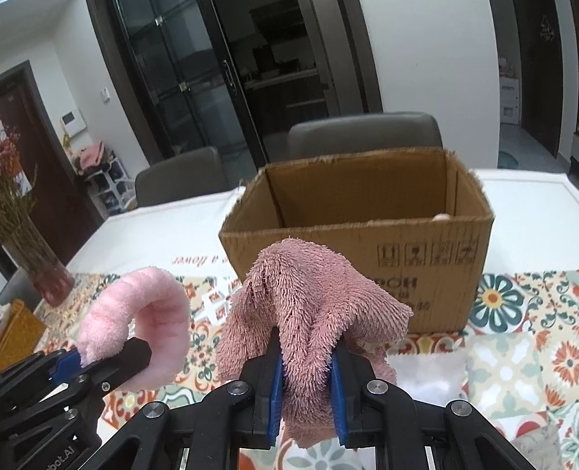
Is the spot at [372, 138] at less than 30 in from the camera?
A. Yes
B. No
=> A.
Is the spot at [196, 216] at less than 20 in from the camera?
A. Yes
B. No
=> B.
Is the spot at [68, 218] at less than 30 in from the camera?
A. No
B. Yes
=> A.
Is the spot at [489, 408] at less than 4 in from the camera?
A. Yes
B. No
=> B.
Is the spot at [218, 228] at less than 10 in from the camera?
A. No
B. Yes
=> A.
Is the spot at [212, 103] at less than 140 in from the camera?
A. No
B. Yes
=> B.
